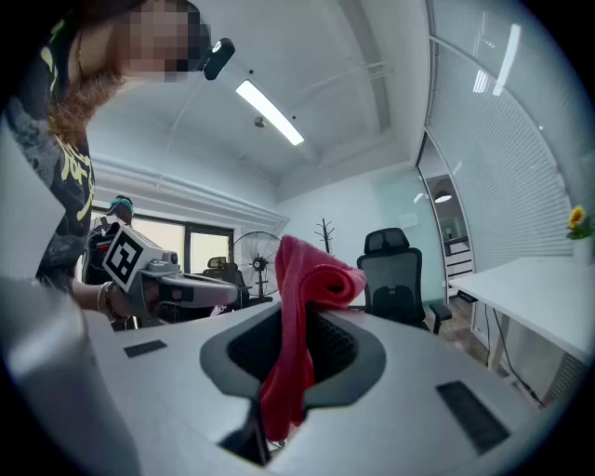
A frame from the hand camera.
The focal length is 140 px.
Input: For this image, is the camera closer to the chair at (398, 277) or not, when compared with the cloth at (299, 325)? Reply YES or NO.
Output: NO.
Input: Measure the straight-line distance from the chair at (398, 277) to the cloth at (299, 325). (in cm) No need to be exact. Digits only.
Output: 122
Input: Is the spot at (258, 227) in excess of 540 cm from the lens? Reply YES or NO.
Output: NO.
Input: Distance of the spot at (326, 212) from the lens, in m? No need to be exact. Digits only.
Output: 2.83
